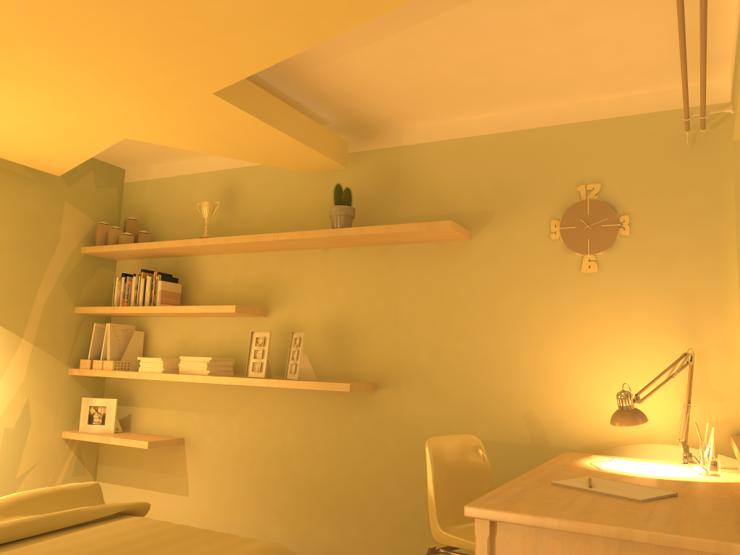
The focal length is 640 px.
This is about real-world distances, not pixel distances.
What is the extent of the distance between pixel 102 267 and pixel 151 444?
4.43 feet

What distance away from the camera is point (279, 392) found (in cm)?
375

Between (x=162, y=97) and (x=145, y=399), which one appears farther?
(x=145, y=399)

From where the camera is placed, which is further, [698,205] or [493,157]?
[493,157]

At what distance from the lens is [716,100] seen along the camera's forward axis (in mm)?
2897

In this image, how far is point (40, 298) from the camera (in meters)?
3.99

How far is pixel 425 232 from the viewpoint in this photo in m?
3.19

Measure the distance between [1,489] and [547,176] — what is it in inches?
139

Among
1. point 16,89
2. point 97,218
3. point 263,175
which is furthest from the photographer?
point 97,218

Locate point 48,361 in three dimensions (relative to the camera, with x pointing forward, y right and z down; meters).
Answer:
(4.03, -2.02, 0.53)

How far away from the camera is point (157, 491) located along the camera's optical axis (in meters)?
4.06

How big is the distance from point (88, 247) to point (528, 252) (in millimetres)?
2848

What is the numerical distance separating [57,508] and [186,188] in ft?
7.53

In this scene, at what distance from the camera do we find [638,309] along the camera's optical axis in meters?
2.92

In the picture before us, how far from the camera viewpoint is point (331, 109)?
3.39 metres

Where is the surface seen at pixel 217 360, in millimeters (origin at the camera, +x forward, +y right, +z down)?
(3721, -887, 480)

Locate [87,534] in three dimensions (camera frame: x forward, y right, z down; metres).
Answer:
(2.31, -1.02, 0.93)

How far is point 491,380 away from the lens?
319 cm

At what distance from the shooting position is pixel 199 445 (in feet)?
13.0

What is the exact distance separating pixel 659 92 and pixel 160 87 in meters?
2.25

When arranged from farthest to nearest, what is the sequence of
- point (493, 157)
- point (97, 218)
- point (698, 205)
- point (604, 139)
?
point (97, 218) → point (493, 157) → point (604, 139) → point (698, 205)

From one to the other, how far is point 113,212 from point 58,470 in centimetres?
175
